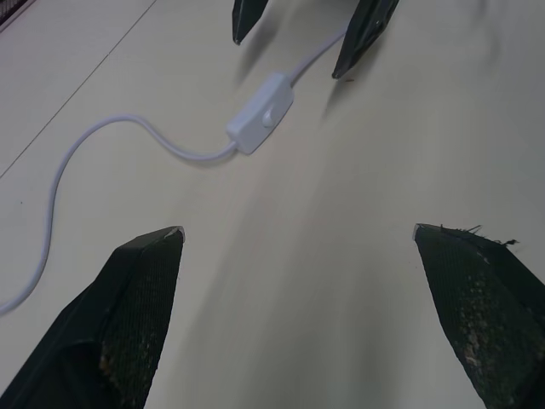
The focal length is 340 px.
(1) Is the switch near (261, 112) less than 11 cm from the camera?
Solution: No.
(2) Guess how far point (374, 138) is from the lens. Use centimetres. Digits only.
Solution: 21.5
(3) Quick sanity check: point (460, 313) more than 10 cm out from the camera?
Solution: No.
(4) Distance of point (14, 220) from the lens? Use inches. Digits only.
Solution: 9.9
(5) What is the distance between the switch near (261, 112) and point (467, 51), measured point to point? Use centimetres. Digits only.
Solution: 15.0
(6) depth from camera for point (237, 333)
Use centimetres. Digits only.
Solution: 17.7
